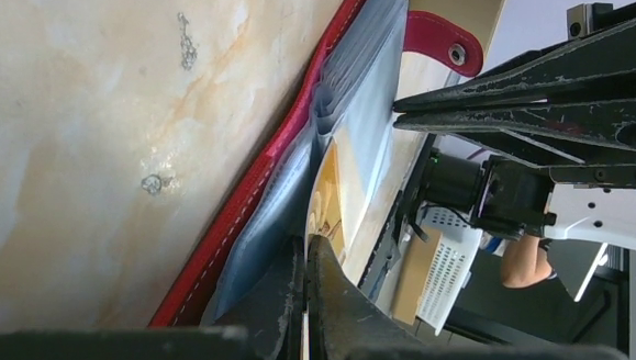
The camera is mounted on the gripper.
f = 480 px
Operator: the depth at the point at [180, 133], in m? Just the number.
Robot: 0.09
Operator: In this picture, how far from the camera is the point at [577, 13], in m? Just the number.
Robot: 0.21
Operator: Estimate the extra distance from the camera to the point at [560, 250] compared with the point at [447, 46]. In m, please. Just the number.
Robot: 1.10
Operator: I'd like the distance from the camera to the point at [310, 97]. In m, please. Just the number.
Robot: 0.14
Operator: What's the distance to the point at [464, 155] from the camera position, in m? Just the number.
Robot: 0.60
